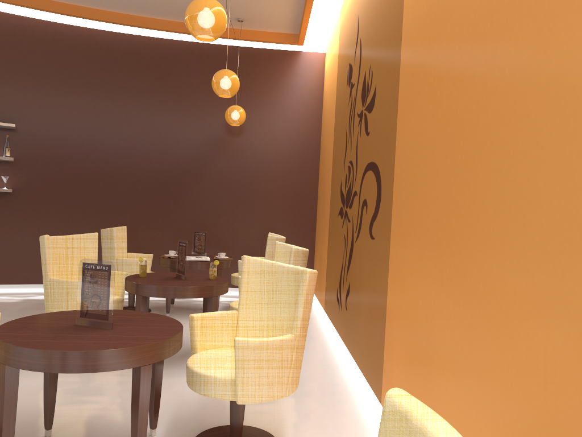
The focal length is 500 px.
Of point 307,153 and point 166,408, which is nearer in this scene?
point 166,408

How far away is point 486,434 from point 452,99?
4.54 feet

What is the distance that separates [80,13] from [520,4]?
6.79m

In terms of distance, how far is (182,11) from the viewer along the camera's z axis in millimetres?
6987

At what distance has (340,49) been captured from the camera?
6.10 m

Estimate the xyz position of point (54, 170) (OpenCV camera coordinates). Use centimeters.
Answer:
(-335, -68, 715)

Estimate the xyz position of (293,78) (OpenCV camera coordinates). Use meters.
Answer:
(0.04, -2.16, 7.78)

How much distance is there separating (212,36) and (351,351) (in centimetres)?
277

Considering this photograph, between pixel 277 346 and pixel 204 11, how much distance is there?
2300 millimetres

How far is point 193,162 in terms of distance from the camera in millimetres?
7648

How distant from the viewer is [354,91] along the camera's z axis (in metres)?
4.93

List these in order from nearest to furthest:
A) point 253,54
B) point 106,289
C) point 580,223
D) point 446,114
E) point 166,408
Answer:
point 580,223, point 446,114, point 106,289, point 166,408, point 253,54

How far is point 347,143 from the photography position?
5.19m

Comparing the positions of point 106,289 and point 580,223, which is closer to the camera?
point 580,223

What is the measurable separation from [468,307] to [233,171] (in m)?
6.06

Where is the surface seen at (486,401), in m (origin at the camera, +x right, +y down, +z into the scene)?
(0.69, 0.64, 1.77)

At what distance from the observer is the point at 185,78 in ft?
24.9

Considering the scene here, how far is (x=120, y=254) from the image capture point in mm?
6362

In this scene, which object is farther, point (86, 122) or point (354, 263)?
point (86, 122)

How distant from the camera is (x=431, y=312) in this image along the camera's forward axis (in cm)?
238

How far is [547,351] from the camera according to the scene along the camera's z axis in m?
1.42

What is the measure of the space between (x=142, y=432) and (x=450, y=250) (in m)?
1.59

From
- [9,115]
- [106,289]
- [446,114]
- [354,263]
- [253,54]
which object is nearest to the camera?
[446,114]
